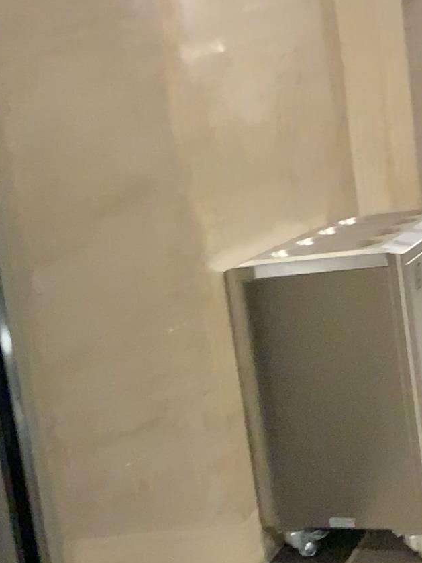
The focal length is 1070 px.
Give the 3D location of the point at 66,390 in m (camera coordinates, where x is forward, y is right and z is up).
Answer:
(3.40, -0.46, -0.35)

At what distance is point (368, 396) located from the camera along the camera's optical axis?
3.34 meters

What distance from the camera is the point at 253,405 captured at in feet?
11.4

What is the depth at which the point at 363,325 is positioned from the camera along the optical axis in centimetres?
331

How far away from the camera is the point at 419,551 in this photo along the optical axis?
348cm

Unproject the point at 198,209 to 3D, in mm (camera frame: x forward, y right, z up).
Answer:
(3436, -43, 229)

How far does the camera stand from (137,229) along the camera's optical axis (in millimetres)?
3302

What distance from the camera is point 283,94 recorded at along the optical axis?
13.8 feet

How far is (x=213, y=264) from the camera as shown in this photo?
351 centimetres

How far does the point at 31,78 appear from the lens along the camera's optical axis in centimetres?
327

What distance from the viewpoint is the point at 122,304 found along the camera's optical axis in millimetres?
3344

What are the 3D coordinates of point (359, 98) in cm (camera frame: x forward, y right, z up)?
(489, 66, 82)
